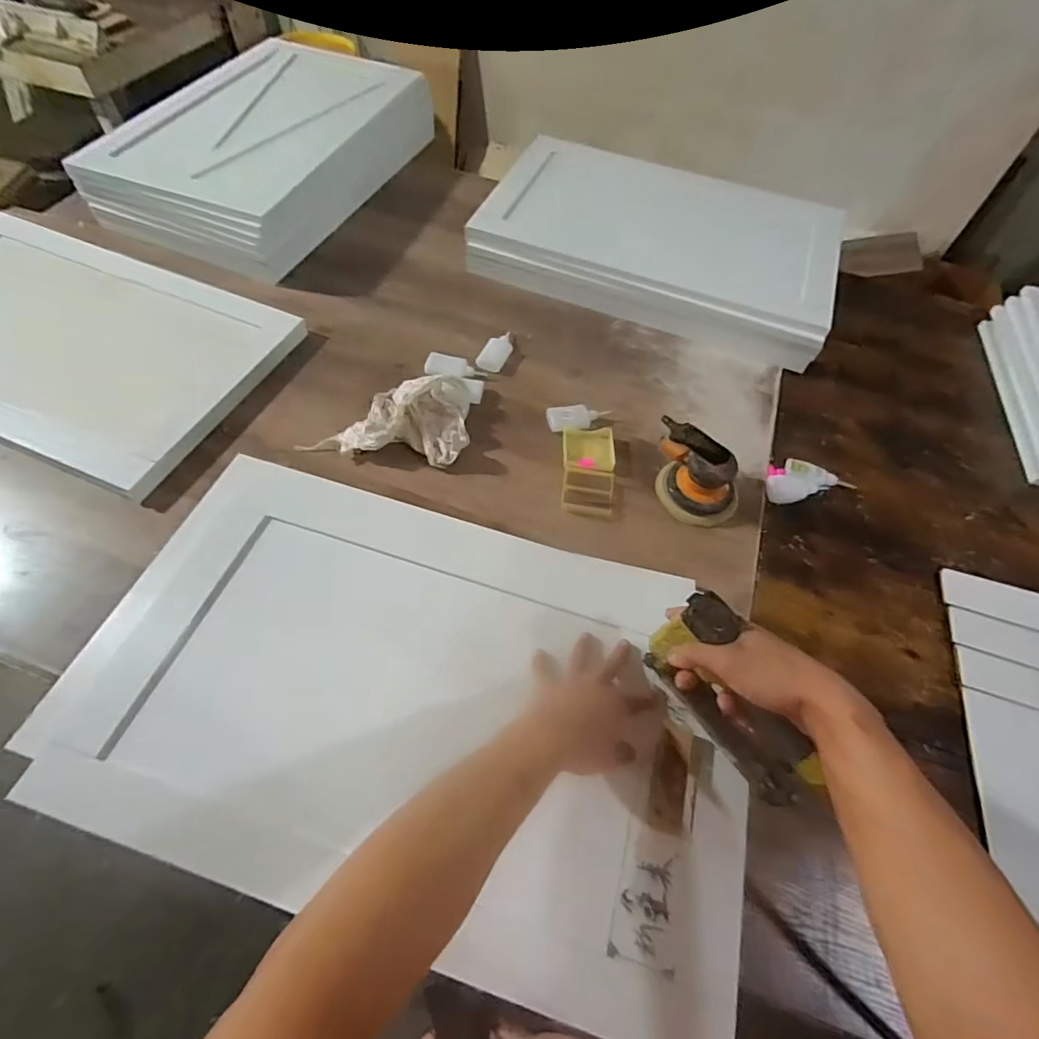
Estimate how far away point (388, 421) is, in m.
0.77
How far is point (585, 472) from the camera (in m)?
0.78
